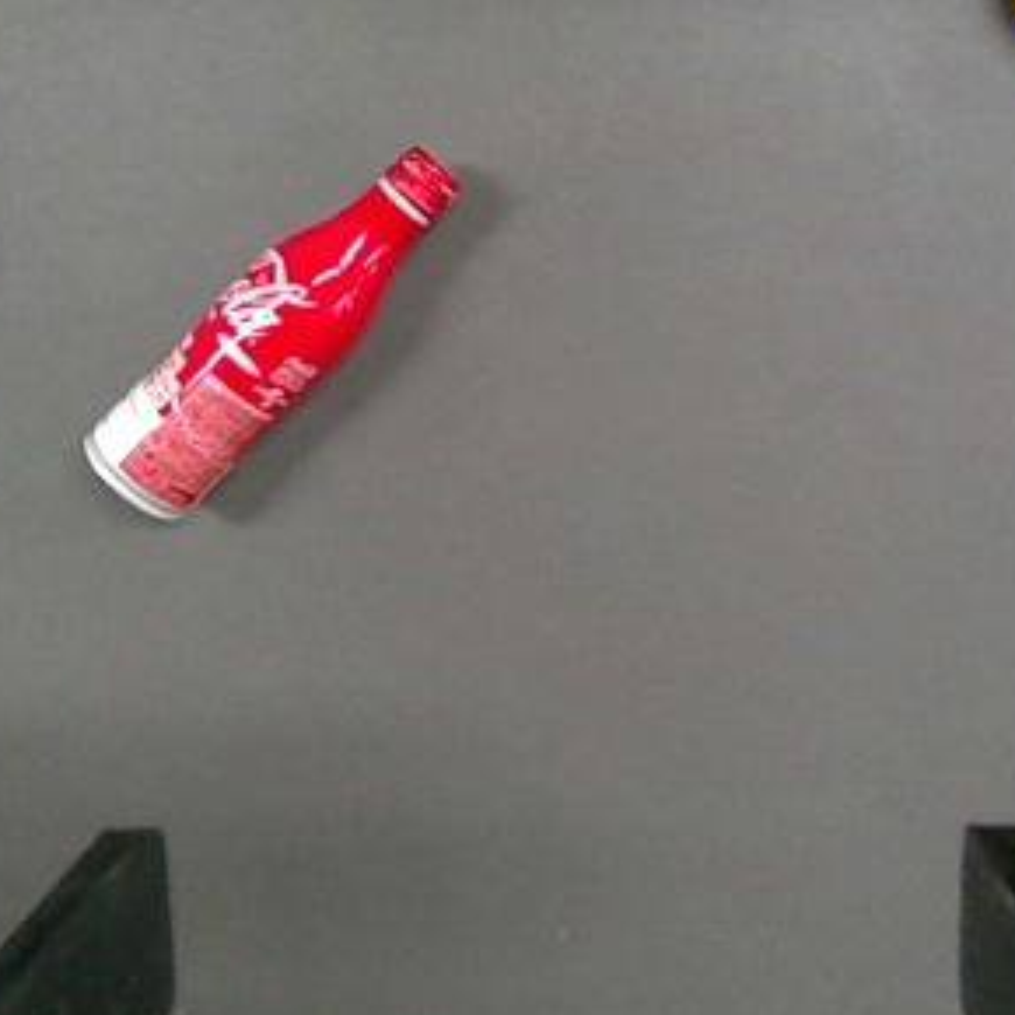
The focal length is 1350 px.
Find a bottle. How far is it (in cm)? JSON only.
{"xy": [288, 320], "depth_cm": 54.3}
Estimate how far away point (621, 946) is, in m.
0.61
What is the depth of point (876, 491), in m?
0.60
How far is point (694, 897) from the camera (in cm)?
61.3
